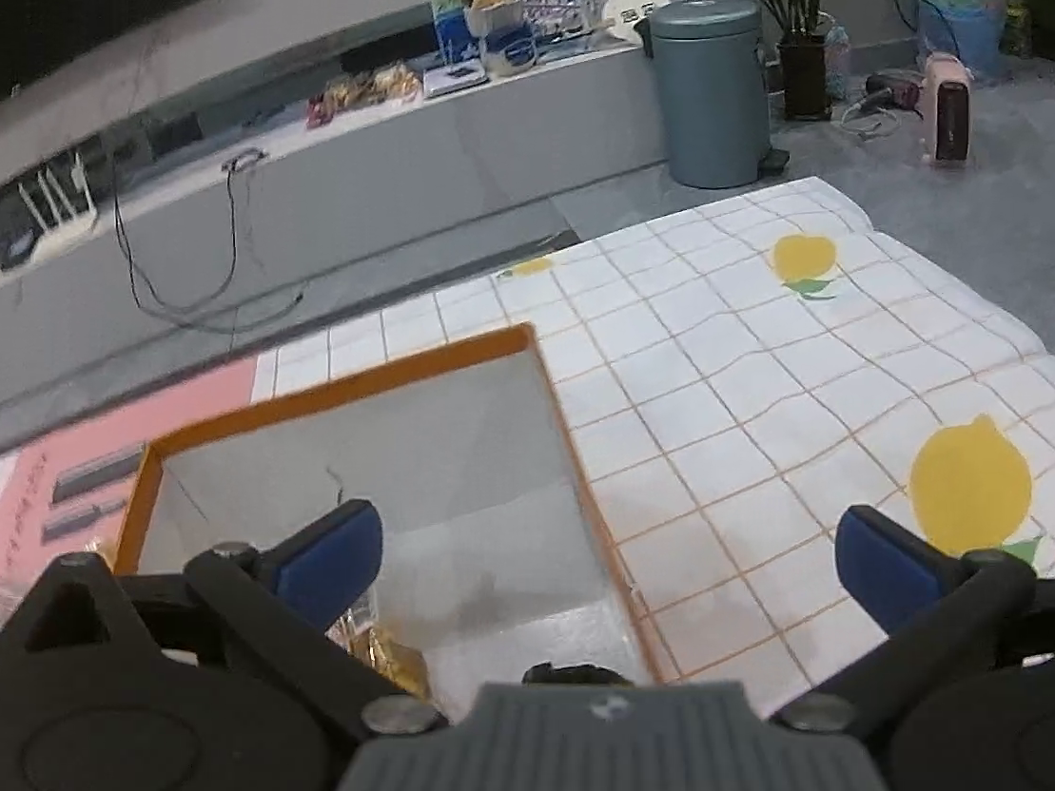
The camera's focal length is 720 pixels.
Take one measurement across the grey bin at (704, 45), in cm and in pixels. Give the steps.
Physical span ≈ 22.8 cm
Opposite edges: (659, 98), (764, 88)
Apparent span = √((764 - 659)² + (98 - 88)²) = 105 px
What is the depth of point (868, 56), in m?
2.020
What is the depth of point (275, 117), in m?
1.620
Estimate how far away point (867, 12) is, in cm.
195.9
